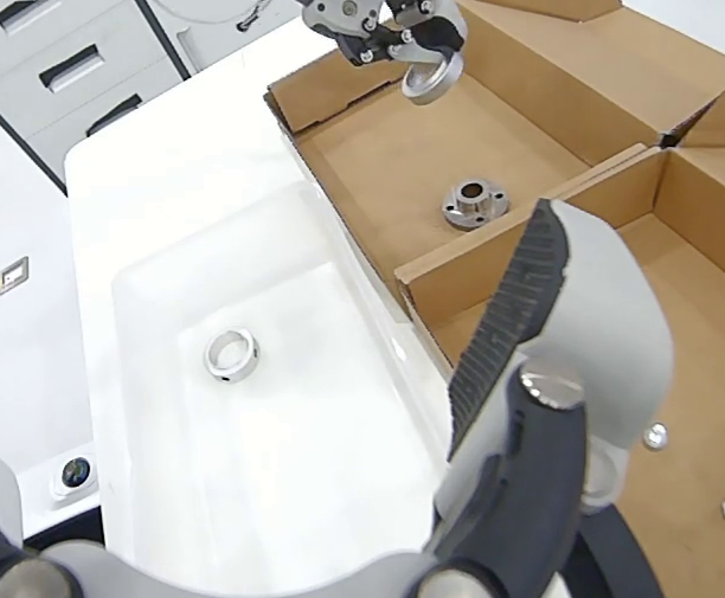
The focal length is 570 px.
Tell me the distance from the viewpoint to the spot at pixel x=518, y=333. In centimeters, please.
Approx. 9.3cm

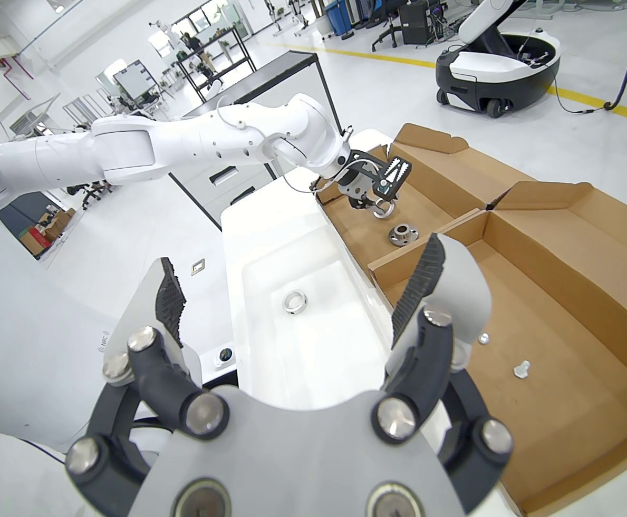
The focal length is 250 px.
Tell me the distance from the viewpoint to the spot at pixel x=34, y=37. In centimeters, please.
Approx. 371.4cm

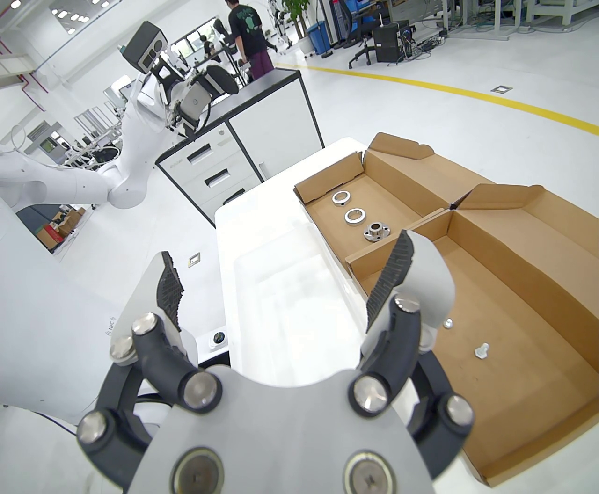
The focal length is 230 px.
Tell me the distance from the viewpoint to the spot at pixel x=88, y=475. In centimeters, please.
Approx. 109.1cm

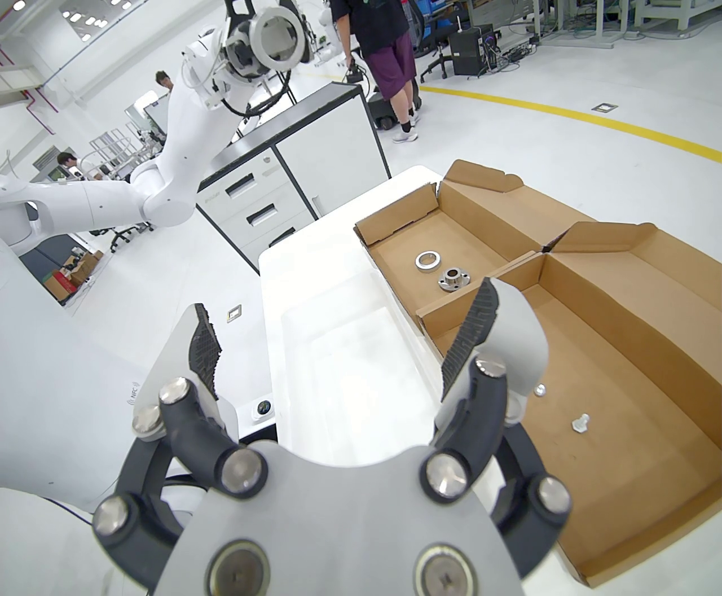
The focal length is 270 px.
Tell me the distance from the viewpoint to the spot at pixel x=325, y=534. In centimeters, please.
Approx. 4.9cm

